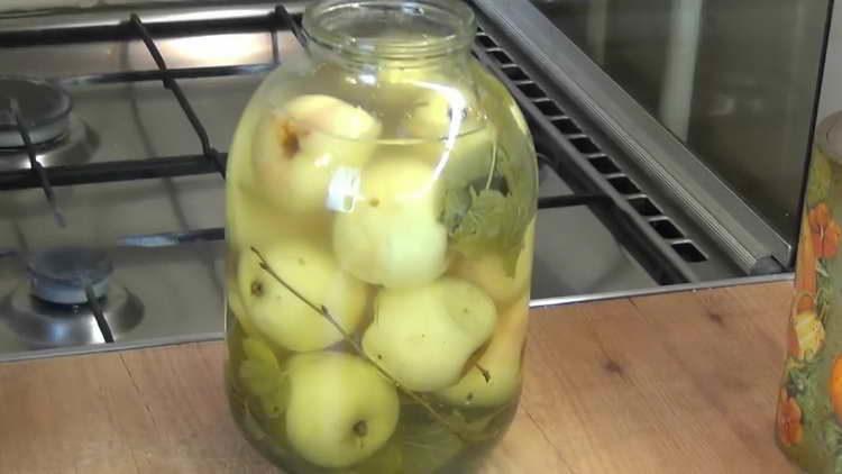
### Is the green apple near (429,331) more than 5 inches wide, edge to edge?
no

### Hey, how wide's the green leaf in jar near (490,211)? (Unit: inches)
about 2.1 inches

### Quick one: depth of the green apple near (429,331)? (Unit: inches)
about 41.6 inches

### Longest side of the twig in jar near (362,353) — how long? (Unit: inches)
about 5.6 inches

